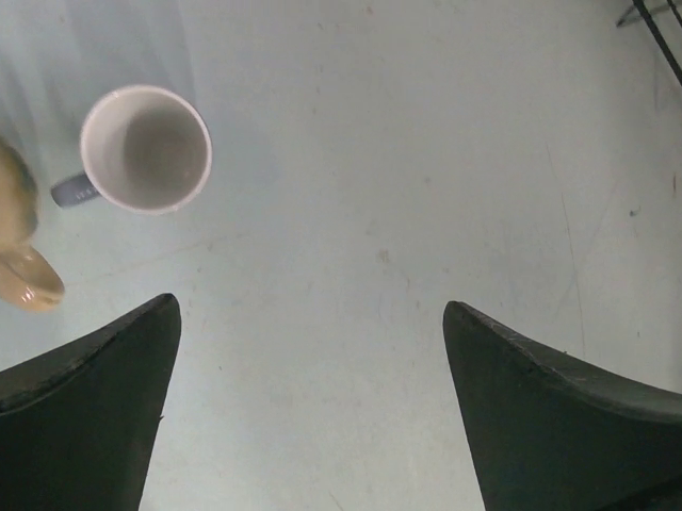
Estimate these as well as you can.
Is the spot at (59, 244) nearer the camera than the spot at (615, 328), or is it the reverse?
the spot at (59, 244)
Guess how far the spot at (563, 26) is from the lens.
approximately 379 mm
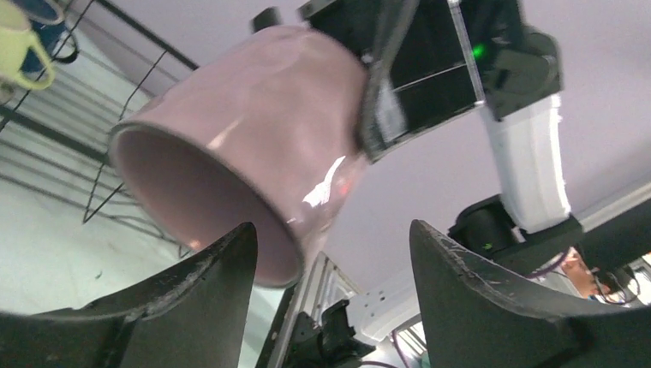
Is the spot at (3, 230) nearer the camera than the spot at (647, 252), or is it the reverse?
the spot at (3, 230)
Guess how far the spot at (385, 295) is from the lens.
approximately 524 mm
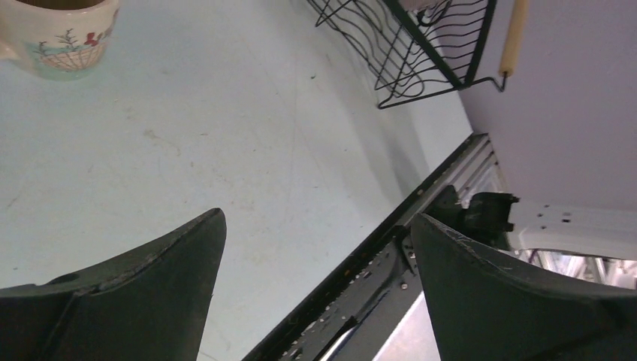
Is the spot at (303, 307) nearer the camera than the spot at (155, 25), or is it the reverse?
the spot at (155, 25)
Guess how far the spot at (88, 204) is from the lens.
approximately 295 mm
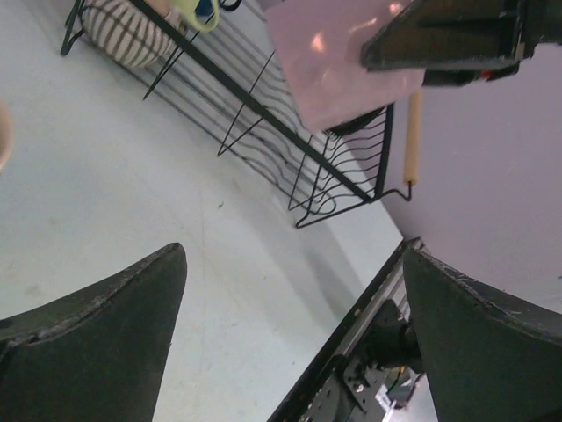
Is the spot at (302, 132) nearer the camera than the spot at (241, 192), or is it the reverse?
the spot at (241, 192)
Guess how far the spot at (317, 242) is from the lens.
approximately 620 mm
